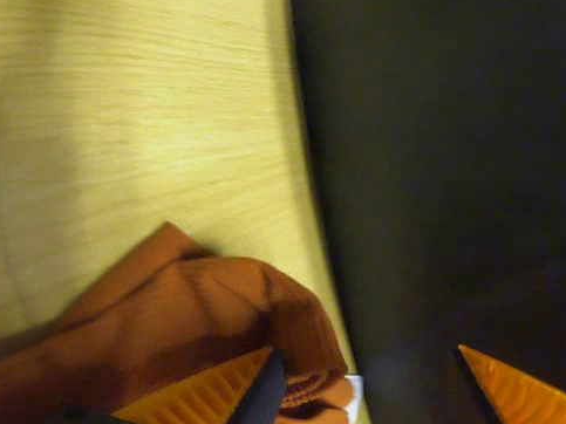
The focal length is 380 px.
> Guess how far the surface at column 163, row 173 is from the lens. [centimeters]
About 18.6 cm.
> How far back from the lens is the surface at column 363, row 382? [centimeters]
Maybe 32.9 cm.
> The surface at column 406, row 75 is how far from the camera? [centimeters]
I'd estimate 18.3 cm.
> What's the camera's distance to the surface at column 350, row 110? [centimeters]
I'd say 22.7 cm.
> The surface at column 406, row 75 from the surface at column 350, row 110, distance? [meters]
roughly 0.051 m
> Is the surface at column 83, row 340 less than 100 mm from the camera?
No
